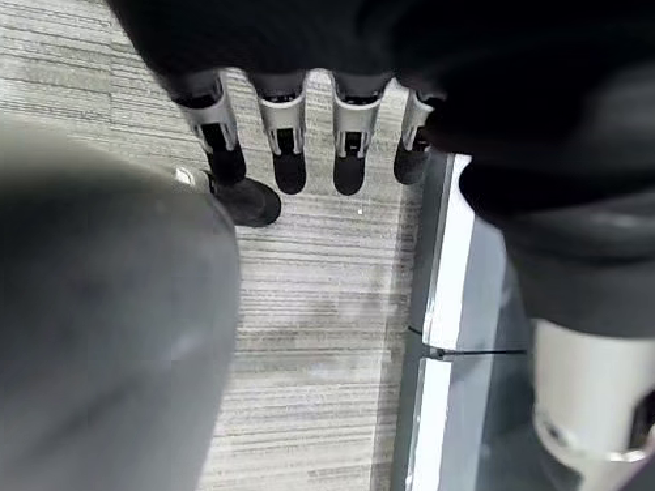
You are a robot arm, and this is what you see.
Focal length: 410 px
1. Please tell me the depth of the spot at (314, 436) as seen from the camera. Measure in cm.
65.3
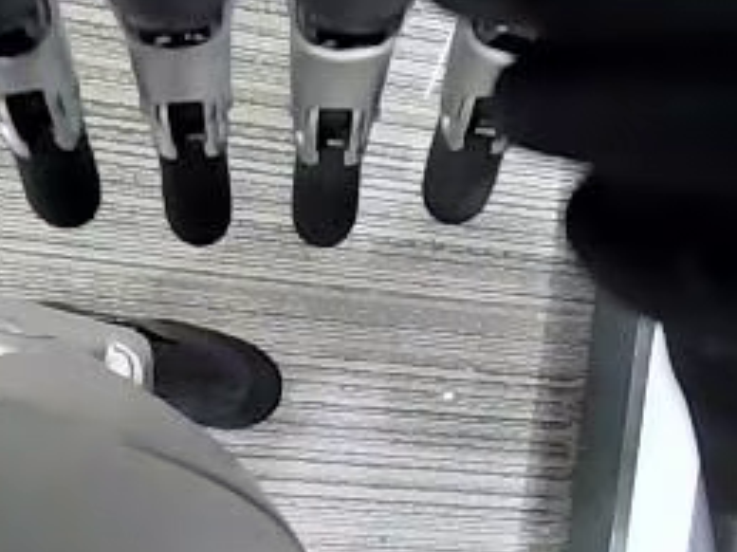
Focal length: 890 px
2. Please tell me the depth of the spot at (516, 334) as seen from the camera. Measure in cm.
67.7
